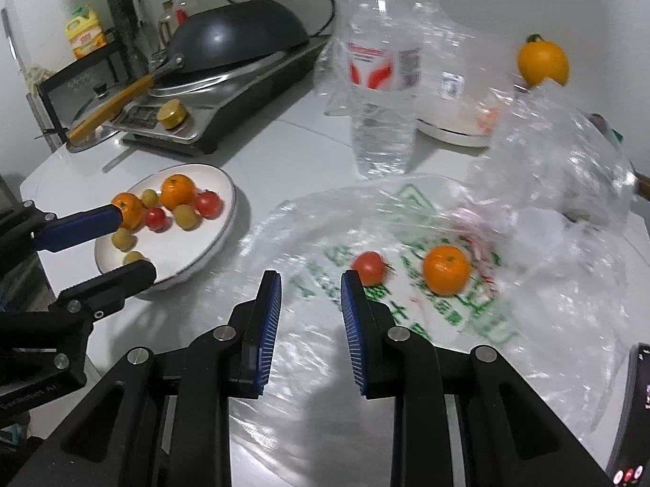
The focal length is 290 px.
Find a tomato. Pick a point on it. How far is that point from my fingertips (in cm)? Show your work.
Where the fingertips would meet: at (312, 281), depth ≈ 12.9 cm
Tomato: at (370, 264), depth ≈ 21.9 cm
Ahead = object depth - fingertip depth = 21.9 - 12.9 = 9.0 cm
Right of the fingertips ≈ 4.6 cm
Down from the fingertips ≈ 1.3 cm
Straight-line distance = √(ahead² + right² + down²) = √(9.0² + 4.6² + 1.3²) = 10.2 cm
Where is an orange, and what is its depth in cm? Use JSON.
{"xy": [446, 269], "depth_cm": 19.6}
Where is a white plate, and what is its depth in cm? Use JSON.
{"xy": [176, 252], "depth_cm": 27.3}
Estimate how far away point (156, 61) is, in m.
0.657
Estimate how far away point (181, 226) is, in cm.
28.3
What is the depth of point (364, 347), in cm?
7.6
